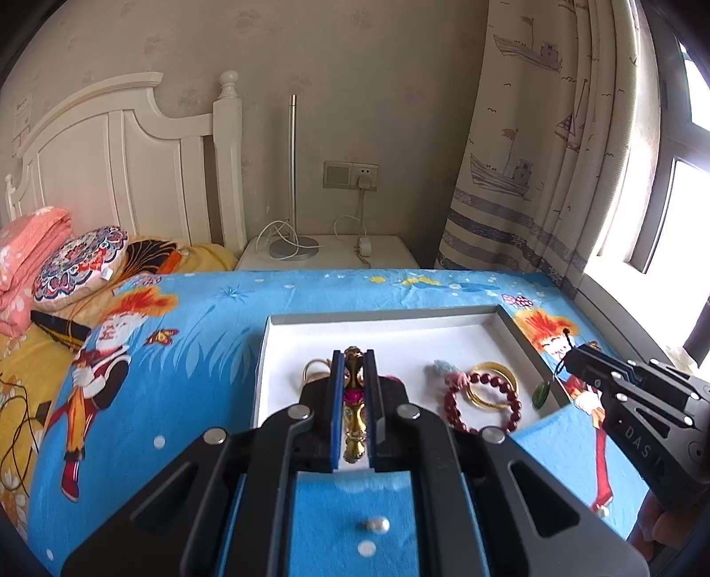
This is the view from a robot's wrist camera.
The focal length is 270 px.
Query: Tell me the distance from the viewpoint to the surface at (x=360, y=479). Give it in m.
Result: Maybe 0.177 m.
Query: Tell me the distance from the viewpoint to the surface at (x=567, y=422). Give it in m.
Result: Maybe 0.209 m.
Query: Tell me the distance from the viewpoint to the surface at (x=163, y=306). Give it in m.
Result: Maybe 0.314 m.
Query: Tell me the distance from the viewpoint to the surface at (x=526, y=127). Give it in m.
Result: Maybe 0.473 m.
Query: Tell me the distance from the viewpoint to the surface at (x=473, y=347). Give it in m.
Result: Maybe 0.306 m.
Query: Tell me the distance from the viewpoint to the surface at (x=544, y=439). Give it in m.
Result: Maybe 0.198 m.
